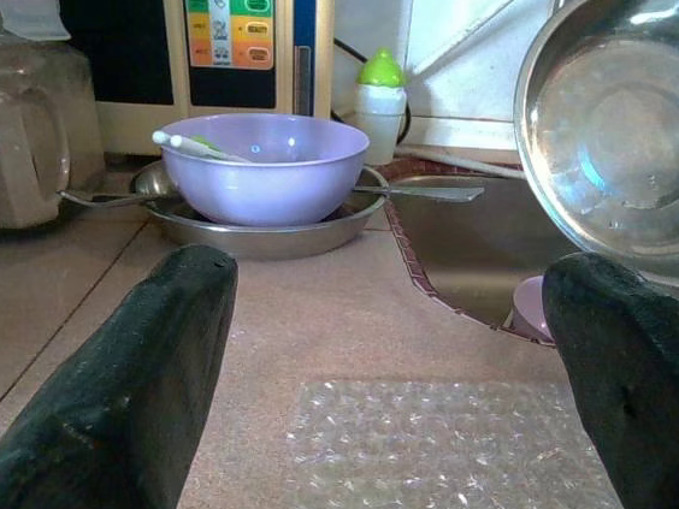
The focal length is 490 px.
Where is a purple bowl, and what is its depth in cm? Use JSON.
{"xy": [264, 167], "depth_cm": 28.0}
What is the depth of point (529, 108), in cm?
26.1
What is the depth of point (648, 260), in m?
0.26
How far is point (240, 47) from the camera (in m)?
0.39
